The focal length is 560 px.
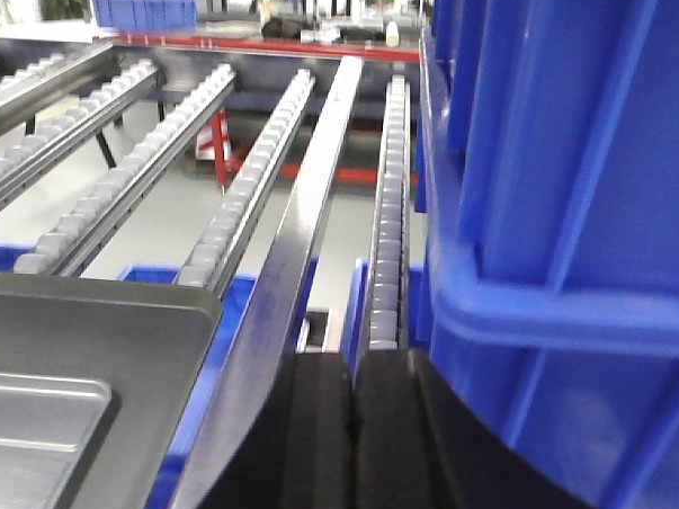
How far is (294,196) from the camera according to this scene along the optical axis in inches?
23.36

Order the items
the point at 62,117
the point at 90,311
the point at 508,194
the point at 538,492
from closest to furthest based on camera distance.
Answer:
the point at 538,492, the point at 508,194, the point at 90,311, the point at 62,117

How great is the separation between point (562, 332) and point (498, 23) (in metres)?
0.112

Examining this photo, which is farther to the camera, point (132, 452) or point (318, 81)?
point (318, 81)

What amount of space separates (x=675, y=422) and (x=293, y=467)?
215mm

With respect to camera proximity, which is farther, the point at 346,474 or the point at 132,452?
the point at 132,452

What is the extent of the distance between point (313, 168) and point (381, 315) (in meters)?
0.250

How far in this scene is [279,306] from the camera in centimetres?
41.1

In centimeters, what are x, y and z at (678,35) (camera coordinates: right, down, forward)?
(10.1, -6.5, 16.4)

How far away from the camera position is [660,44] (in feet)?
0.544

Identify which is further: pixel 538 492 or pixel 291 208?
pixel 291 208

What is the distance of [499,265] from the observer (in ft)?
0.696

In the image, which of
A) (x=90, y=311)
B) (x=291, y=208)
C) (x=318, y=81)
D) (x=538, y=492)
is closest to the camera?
(x=538, y=492)

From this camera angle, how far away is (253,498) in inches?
2.79

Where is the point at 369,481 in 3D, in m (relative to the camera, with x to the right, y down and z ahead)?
(0.004, 0.030, 0.075)

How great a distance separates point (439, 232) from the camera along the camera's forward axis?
0.240 meters

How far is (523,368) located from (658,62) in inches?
5.06

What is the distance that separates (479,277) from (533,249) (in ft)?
0.077

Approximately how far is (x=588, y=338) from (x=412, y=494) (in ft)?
0.509

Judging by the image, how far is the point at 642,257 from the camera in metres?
0.206

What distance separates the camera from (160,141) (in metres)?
0.760

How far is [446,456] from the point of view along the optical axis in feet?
0.246

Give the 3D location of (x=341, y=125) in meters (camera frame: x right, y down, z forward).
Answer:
(0.003, -0.183, 0.784)
